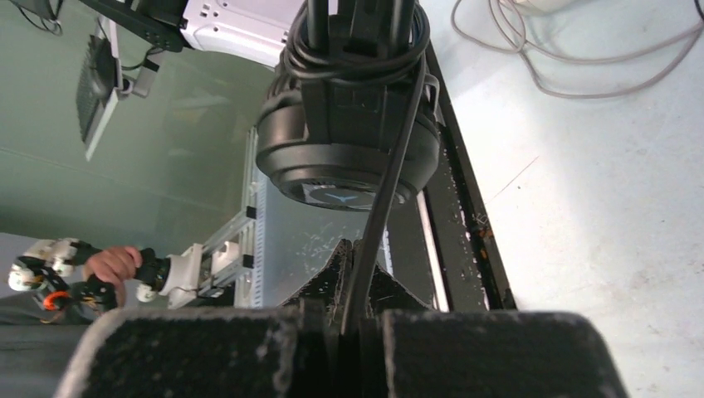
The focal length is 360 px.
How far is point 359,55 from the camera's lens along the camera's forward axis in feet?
0.402

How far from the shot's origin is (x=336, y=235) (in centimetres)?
59.7

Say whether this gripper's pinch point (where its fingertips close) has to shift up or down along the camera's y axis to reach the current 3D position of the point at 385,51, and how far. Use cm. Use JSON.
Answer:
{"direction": "up", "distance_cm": 6.8}

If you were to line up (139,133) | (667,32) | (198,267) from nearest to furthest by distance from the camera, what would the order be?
(667,32) < (198,267) < (139,133)

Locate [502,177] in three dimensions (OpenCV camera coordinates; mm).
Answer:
(168, -26, 405)

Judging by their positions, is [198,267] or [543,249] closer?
[543,249]

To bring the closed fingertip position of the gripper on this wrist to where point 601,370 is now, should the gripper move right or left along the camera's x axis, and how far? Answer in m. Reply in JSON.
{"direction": "right", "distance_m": 0.022}

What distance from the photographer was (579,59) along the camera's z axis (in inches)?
14.78

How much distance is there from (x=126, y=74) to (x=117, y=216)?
3.381 ft

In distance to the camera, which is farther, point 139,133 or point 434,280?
point 139,133

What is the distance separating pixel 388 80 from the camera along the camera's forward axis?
0.125m

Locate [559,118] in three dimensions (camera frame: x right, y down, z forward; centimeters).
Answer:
(21.6, -8.5, 37.4)

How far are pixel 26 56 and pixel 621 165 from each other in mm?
1574

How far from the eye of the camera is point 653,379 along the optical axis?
26.4 centimetres

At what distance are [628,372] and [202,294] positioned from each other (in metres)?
0.873

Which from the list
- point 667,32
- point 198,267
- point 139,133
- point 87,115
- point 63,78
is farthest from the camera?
point 139,133

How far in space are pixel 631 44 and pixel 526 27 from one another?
0.126 metres

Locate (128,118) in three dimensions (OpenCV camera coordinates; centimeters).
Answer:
(-86.4, -30.7, 135.0)

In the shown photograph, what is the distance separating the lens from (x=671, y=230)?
0.281 meters

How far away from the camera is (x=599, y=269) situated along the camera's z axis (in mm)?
309

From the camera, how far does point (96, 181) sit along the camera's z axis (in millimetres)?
1437

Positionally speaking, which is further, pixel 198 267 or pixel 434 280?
pixel 198 267

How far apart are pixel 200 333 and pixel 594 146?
1.307ft

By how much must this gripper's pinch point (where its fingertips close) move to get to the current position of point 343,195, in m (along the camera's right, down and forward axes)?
(-0.006, -0.020, 0.044)

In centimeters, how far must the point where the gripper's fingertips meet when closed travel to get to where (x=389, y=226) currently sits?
36.2

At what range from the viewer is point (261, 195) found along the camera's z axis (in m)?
0.858

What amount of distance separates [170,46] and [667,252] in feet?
1.908
